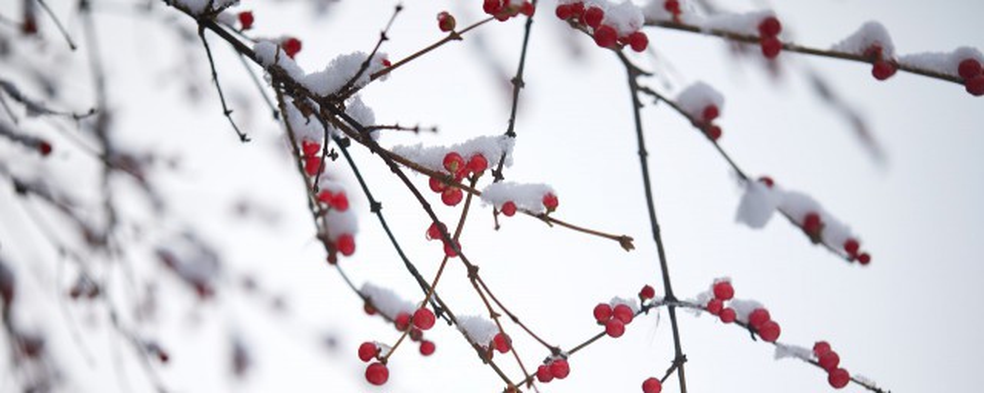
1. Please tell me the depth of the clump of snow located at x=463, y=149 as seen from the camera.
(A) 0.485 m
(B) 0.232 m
(B) 0.232 m
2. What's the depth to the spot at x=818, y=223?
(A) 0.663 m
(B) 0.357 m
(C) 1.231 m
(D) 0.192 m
(D) 0.192 m
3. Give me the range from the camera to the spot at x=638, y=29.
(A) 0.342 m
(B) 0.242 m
(B) 0.242 m
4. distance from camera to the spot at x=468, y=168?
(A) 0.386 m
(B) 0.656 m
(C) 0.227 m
(C) 0.227 m
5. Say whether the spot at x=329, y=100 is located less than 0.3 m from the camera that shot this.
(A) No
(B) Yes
(B) Yes
